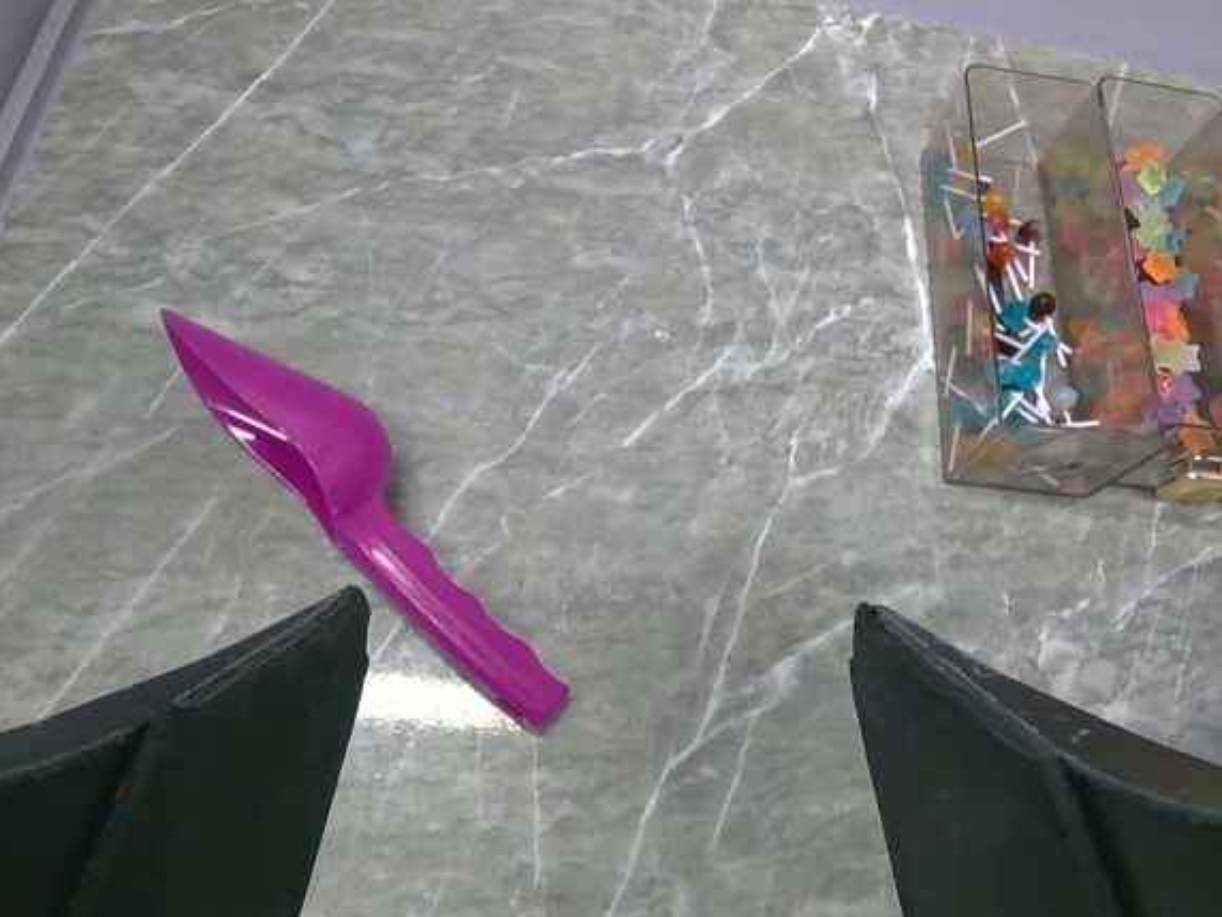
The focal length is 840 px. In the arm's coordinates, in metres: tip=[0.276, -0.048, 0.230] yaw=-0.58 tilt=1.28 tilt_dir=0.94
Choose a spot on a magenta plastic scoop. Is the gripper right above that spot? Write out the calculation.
Magenta plastic scoop: pixel (336, 482)
Spot straight below the gripper: (539, 760)
Gap right in the image ~ -0.088 m
Gap up in the image ~ 0.096 m
Image right, in the arm's axes = (cos(yaw), sin(yaw)) = (cos(-0.58), sin(-0.58)) = (0.836, -0.548)
Image up, in the arm's axes = (-sin(yaw), cos(yaw)) = (0.548, 0.836)
Move = gap right * image right + gap up * image up = -0.088 * (0.836, -0.548) + 0.096 * (0.548, 0.836) = (-0.021, 0.128) m
Goal = tip + move = (0.276, -0.048) + (-0.021, 0.128) = (0.255, 0.080) m
Length of the move = sqrt((-0.021)**2 + 0.128**2) = 0.130 m
Lined up (within 0.02 m)? 0.130 >= 0.02, so no
